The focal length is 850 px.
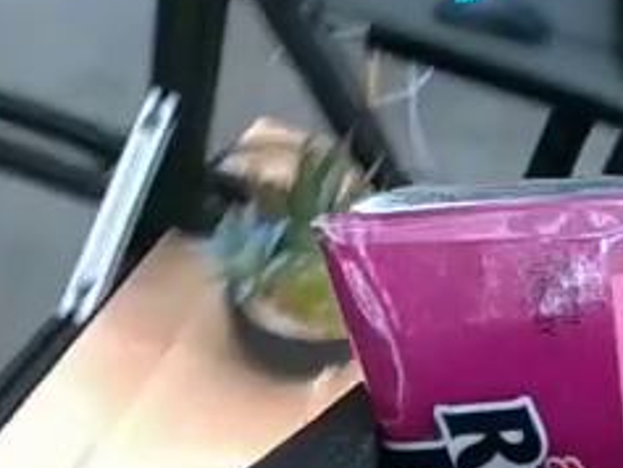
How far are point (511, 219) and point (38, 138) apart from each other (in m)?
0.666

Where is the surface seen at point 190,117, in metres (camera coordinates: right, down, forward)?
(-0.079, -0.079, 0.606)

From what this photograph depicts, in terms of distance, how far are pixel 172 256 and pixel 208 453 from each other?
0.584 feet

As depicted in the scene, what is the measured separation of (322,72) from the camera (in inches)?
22.43

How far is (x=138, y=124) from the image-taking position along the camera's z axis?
60.5 cm

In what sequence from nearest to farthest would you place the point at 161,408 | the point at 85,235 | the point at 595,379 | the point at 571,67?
the point at 595,379, the point at 161,408, the point at 85,235, the point at 571,67

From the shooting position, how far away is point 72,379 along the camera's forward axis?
0.534m

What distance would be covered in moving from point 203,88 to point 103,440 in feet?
0.776

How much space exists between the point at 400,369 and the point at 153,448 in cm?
43.9

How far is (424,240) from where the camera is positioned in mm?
90

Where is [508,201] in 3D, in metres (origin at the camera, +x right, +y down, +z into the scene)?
(0.022, -0.004, 0.091)

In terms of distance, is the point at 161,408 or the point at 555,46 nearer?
the point at 161,408

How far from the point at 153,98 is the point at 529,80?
46.1 cm

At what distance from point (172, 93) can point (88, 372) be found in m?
0.192

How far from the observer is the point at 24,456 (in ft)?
1.597

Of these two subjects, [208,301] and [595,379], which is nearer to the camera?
[595,379]

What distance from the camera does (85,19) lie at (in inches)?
115.19

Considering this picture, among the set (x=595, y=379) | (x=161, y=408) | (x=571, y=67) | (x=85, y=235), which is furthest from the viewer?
(x=571, y=67)

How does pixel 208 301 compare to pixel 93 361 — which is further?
pixel 208 301

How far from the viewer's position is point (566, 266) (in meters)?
0.087

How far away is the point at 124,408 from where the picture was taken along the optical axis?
20.59 inches

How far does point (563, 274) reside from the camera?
0.287 ft

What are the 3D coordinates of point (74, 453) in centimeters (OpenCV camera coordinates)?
(-12.8, 12.2, 49.2)
